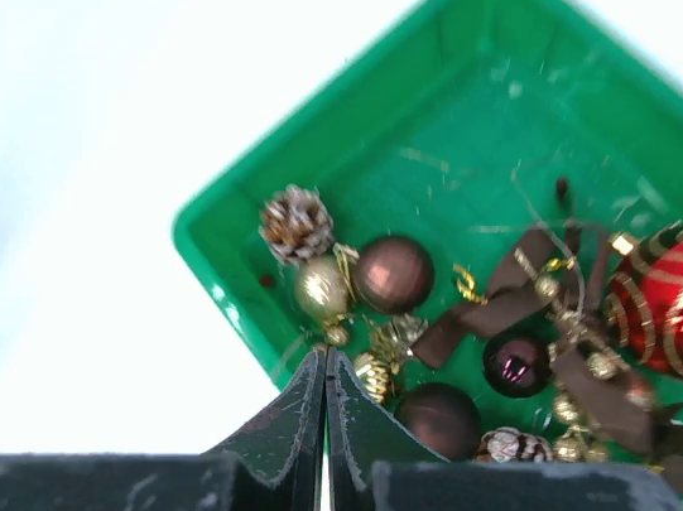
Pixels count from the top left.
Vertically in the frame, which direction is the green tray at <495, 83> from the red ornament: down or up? up
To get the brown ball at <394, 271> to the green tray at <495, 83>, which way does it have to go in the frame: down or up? up
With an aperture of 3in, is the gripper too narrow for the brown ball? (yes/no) no
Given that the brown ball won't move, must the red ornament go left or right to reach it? left
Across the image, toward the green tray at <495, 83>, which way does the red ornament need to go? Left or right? left
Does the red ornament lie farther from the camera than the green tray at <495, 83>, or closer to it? closer
